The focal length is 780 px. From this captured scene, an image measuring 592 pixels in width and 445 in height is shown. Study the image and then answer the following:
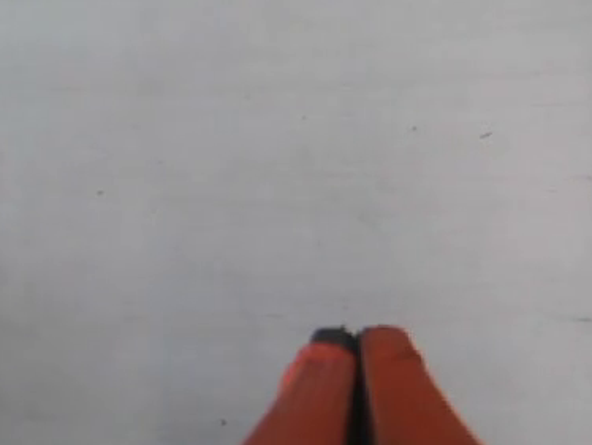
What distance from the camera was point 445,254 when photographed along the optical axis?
0.769ft

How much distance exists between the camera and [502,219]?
0.756ft

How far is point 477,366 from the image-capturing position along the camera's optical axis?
0.23 metres

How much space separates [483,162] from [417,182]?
2.1cm

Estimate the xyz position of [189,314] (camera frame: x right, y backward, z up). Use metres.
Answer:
(-0.033, -0.252, -0.029)

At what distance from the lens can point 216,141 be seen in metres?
0.25

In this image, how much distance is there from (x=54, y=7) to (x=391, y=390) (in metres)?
0.20

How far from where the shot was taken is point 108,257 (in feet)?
0.84

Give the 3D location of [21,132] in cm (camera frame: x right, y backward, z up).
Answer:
(-8.8, -26.1, 2.9)

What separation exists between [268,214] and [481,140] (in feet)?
0.23

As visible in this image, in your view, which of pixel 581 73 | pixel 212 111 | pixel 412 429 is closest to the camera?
pixel 412 429

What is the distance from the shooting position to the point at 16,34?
260mm

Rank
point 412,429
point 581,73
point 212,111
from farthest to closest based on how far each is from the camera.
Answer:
1. point 212,111
2. point 581,73
3. point 412,429

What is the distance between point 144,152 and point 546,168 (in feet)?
0.41

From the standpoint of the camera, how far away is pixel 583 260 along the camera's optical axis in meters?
0.23

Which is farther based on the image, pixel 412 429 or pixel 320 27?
pixel 320 27

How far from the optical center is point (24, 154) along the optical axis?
0.855 ft

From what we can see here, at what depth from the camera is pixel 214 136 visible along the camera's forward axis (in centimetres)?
24.8

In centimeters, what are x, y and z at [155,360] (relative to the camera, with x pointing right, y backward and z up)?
(-4.4, -25.5, -4.3)

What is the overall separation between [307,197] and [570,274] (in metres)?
0.08

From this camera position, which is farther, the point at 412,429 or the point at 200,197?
the point at 200,197

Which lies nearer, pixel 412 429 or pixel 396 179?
pixel 412 429

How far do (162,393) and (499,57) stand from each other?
148mm
